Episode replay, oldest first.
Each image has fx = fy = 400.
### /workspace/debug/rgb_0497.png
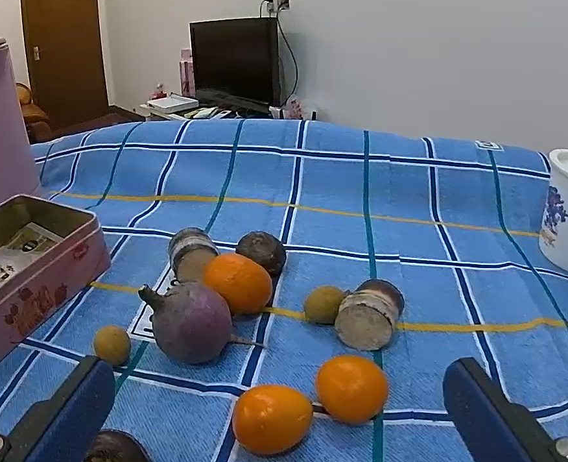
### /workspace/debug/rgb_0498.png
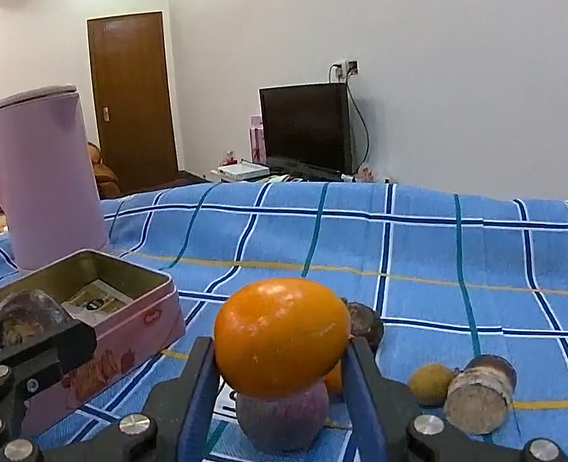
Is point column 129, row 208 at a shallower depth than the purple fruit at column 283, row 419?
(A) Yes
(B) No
(B) No

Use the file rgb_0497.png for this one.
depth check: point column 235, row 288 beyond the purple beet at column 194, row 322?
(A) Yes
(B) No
(A) Yes

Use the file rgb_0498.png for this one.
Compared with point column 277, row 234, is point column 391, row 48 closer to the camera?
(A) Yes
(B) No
(B) No

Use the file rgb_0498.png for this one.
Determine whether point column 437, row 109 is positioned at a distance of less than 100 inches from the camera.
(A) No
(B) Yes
(B) Yes

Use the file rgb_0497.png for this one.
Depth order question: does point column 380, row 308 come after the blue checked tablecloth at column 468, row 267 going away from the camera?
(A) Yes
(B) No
(B) No

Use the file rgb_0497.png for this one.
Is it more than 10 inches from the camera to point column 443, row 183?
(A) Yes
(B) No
(A) Yes

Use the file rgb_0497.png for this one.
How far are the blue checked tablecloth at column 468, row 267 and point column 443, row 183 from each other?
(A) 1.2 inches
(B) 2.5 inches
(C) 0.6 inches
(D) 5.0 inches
(D) 5.0 inches

